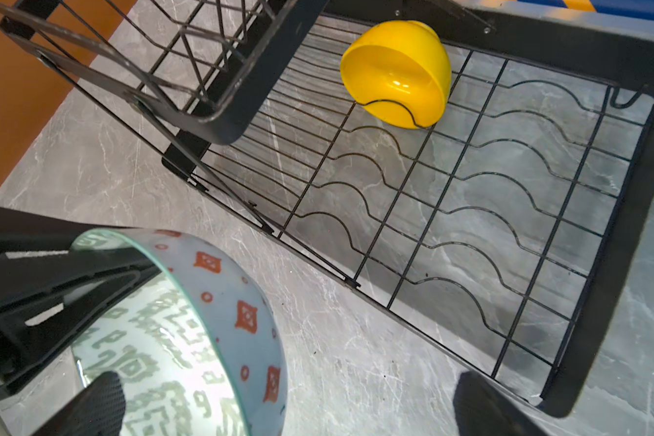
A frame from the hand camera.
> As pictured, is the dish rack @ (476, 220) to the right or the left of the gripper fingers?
right
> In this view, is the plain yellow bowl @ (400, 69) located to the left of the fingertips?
no
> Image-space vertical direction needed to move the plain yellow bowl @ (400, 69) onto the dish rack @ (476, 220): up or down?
down
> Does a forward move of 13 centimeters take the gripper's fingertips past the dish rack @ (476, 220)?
no
